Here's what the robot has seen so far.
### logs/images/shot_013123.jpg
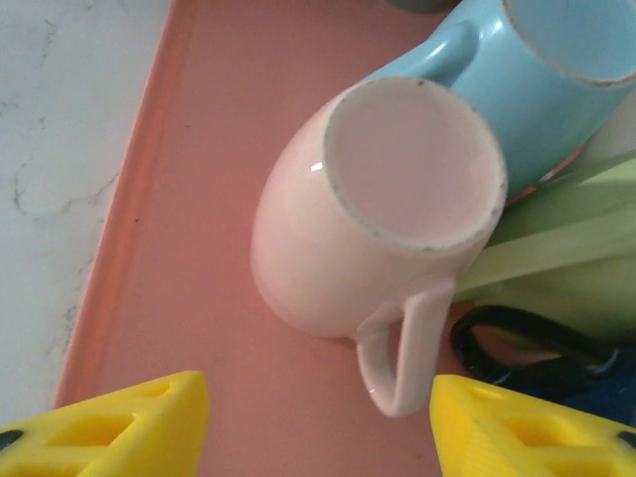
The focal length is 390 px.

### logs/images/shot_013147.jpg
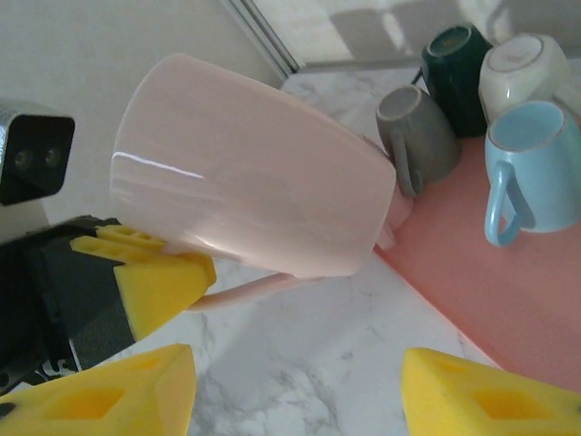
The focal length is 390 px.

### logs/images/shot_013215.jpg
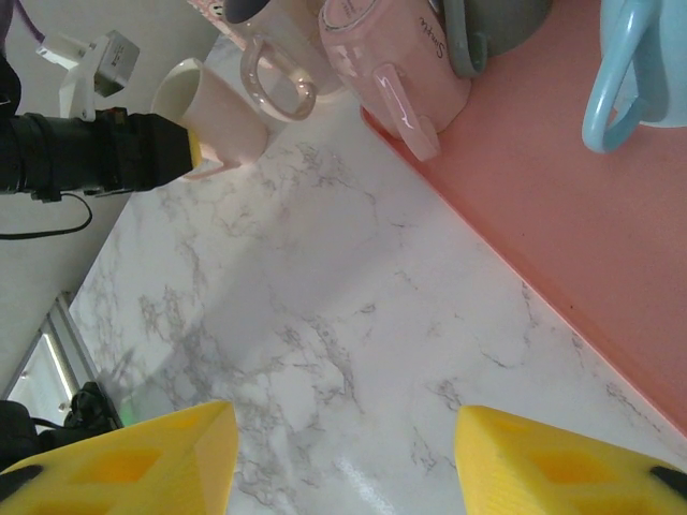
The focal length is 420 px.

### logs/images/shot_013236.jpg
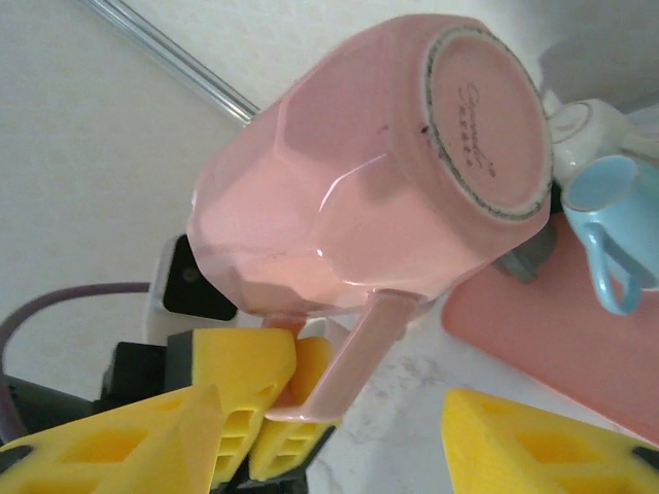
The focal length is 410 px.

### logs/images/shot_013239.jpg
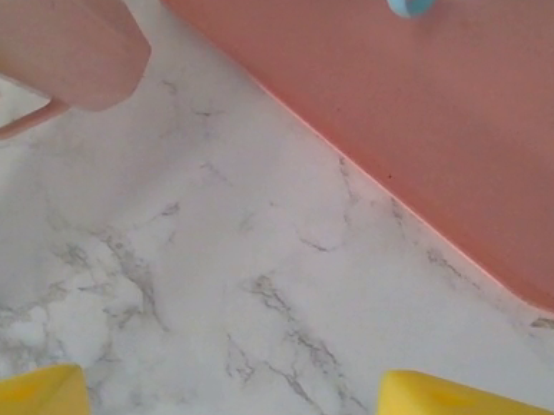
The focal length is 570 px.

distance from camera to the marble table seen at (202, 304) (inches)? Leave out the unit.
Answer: 13.4
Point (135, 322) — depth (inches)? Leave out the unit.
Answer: 13.9
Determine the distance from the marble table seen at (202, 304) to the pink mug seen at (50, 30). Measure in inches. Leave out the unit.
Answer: 7.0
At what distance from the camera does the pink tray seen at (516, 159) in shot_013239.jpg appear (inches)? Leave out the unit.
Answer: 11.7
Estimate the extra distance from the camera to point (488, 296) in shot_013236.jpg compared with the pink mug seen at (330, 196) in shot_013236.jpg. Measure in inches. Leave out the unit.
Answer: 15.5
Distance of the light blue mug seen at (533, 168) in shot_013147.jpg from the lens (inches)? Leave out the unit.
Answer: 12.1
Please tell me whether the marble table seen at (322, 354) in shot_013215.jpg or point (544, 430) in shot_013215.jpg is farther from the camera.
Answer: marble table seen at (322, 354) in shot_013215.jpg
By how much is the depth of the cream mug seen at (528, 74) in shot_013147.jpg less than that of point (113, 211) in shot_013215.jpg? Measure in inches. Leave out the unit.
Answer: 13.1
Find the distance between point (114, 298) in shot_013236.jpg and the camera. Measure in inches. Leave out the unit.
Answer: 26.3
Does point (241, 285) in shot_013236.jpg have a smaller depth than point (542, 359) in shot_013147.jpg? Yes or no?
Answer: yes
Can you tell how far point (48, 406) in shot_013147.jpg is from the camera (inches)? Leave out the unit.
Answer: 2.5
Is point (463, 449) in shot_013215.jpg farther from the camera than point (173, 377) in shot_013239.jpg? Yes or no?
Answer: no
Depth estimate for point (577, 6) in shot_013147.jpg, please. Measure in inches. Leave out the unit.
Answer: 17.0
